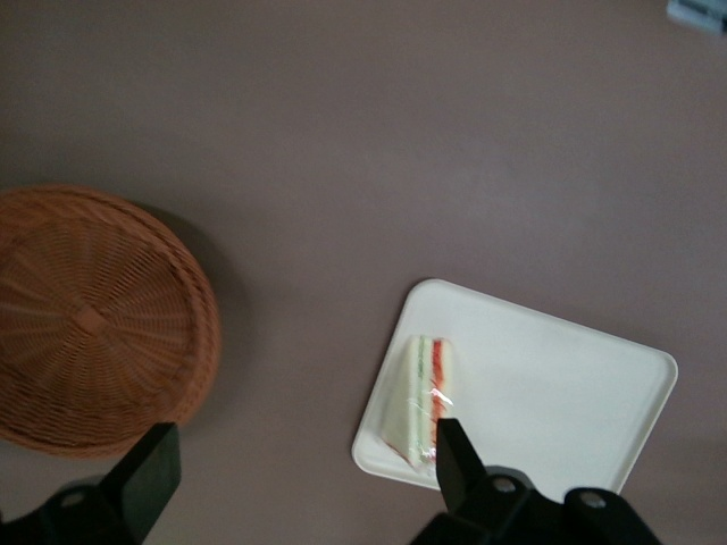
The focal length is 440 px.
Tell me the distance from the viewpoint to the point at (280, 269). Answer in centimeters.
Around 50.1 cm.

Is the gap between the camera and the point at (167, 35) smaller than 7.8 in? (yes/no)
No.

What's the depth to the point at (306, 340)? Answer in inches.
Around 20.5 in.

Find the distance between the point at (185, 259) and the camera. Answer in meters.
Around 0.432 m.

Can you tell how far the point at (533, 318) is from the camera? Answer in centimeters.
Around 53.8 cm.

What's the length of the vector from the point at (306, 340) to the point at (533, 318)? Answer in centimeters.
Around 27.7 cm.

